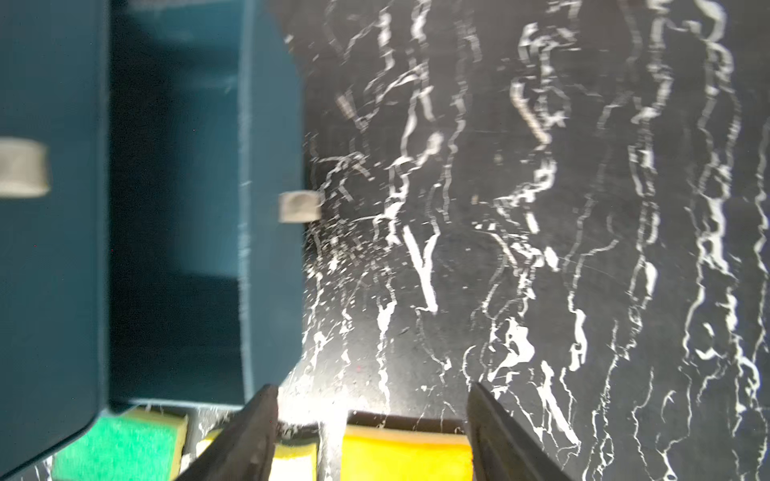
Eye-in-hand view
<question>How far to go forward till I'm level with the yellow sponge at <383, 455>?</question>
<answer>About 7.2 centimetres.</answer>
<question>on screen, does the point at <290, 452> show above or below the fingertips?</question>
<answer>The point at <290, 452> appears below the fingertips in the photo.</answer>
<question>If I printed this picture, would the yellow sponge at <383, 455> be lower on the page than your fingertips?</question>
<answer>Yes.</answer>
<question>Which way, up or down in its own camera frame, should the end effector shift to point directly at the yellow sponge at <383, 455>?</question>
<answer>Move down in the image.</answer>
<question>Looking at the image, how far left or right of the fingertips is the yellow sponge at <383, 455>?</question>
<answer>0.8 centimetres to the right, more or less.</answer>
